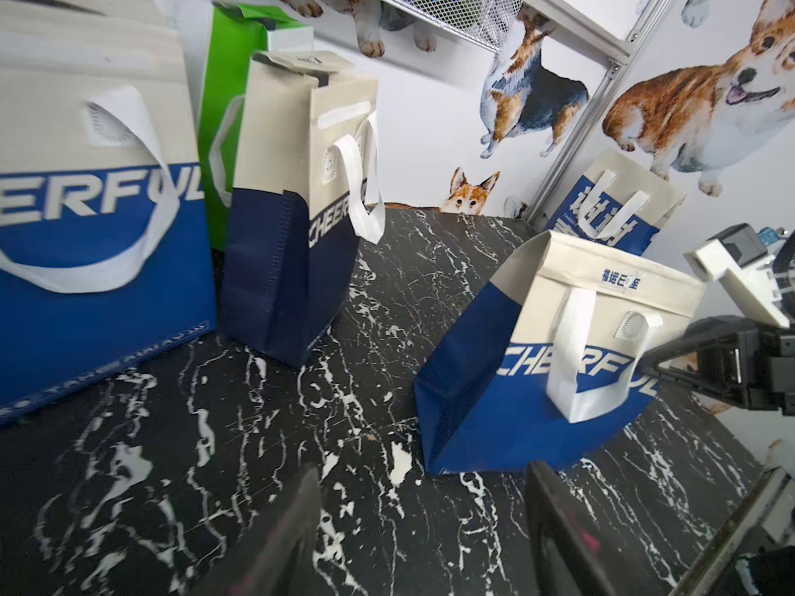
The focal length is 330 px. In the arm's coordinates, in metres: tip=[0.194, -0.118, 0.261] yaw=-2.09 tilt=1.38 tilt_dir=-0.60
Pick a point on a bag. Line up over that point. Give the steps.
Bag: at (526, 388)
Going straight down, the gripper lands: below the picture
Offset right in the picture ≈ 0.136 m
Offset up in the picture ≈ 0.135 m
Picture right, in the arm's axes = (cos(yaw), sin(yaw)) = (cos(-2.09), sin(-2.09)) = (-0.496, -0.868)
Picture up, in the arm's axes = (-sin(yaw), cos(yaw)) = (0.868, -0.496)
Move = offset right · picture right + offset up · picture up = 0.136 · (-0.496, -0.868) + 0.135 · (0.868, -0.496) = (0.050, -0.185) m
Goal = tip + move = (0.194, -0.118) + (0.050, -0.185) = (0.244, -0.303) m
Length of the move = √(0.050² + (-0.185)²) = 0.192 m
Lined up before the move (within 0.02 m)? 0.192 ≥ 0.02, so no
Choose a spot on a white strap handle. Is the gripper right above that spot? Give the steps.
White strap handle: at (103, 276)
Going straight down, the gripper lands: below the picture
Offset right in the picture ≈ -0.200 m
Offset up in the picture ≈ 0.150 m
Picture right, in the arm's axes = (cos(yaw), sin(yaw)) = (cos(-2.09), sin(-2.09)) = (-0.496, -0.868)
Picture up, in the arm's axes = (-sin(yaw), cos(yaw)) = (0.868, -0.496)
Move = offset right · picture right + offset up · picture up = -0.200 · (-0.496, -0.868) + 0.150 · (0.868, -0.496) = (0.229, 0.099) m
Goal = tip + move = (0.194, -0.118) + (0.229, 0.099) = (0.423, -0.019) m
Length of the move = √(0.229² + 0.099²) = 0.249 m
Lined up (within 0.02 m)? 0.249 ≥ 0.02, so no
